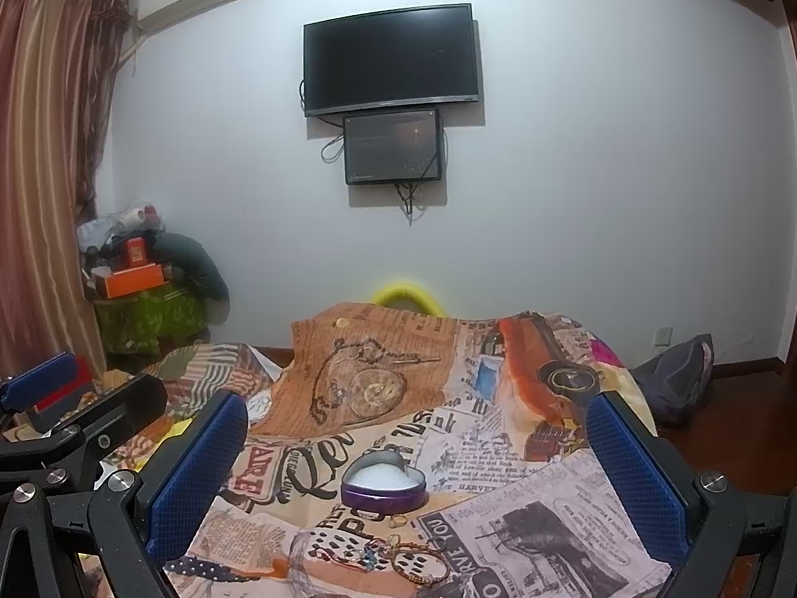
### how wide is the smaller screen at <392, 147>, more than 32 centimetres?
Yes.

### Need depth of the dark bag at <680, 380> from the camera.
Depth: 131.5 centimetres.

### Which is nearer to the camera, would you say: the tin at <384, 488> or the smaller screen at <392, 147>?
The tin sits closer.

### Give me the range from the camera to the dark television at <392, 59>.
I'd say 143.9 centimetres.

